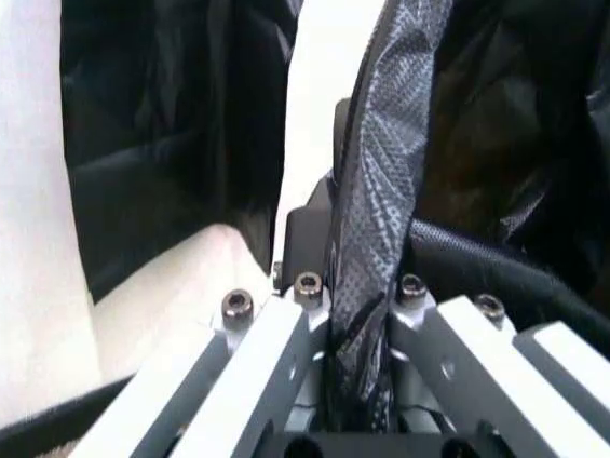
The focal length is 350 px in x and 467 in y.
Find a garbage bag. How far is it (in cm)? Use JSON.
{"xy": [178, 26], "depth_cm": 38.1}
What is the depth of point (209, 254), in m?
0.53
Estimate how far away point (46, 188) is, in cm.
36.7
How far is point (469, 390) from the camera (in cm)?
7.1
